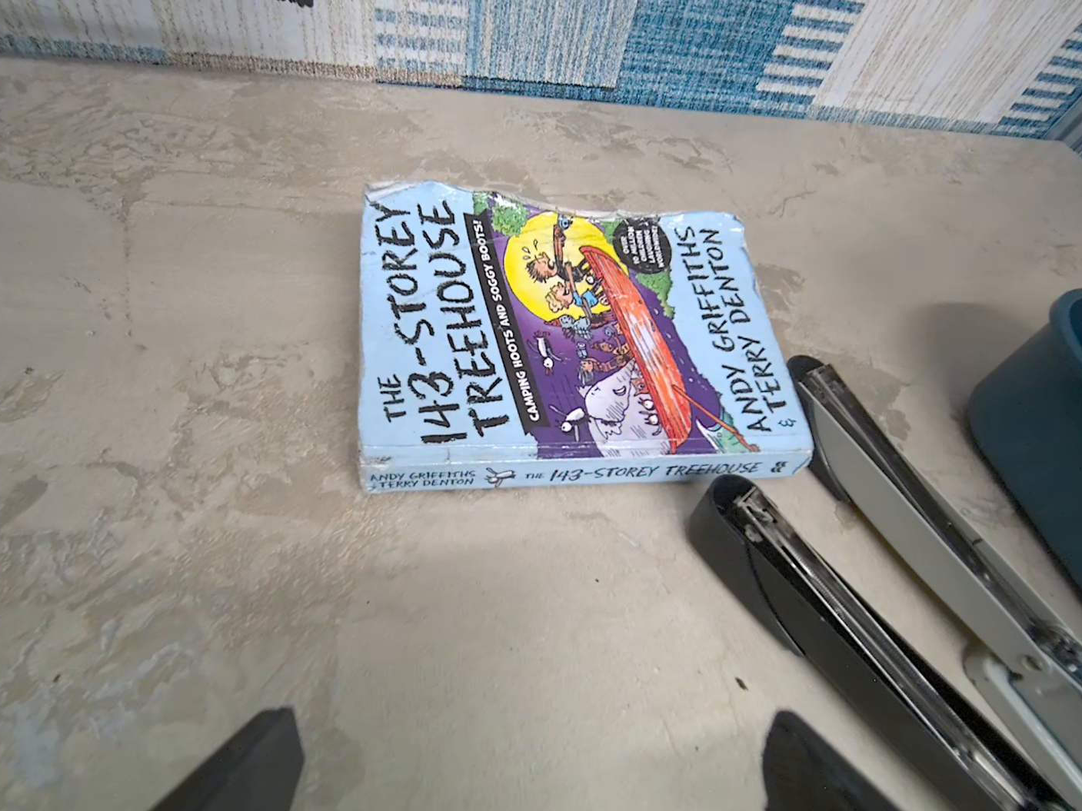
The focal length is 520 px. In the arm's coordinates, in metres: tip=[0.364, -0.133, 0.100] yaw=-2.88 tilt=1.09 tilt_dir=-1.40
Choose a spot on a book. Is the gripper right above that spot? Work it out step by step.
Book: pixel (573, 353)
Where the gripper would land: (474, 784)
Error right in the picture ~ 0.032 m
Error up in the picture ~ 0.150 m
Picture right, in the arm's axes = (cos(yaw), sin(yaw)) = (cos(-2.88), sin(-2.88)) = (-0.966, -0.259)
Picture up, in the arm's axes = (-sin(yaw), cos(yaw)) = (0.259, -0.966)
Move = error right * picture right + error up * picture up = 0.032 * (-0.966, -0.259) + 0.150 * (0.259, -0.966) = (0.008, -0.153) m
New position = tip + move = (0.364, -0.133) + (0.008, -0.153) = (0.372, -0.286) m
Distance to move = sqrt(0.008**2 + (-0.153)**2) = 0.153 m
Lined up (within 0.02 m)? 0.153 >= 0.02, so no
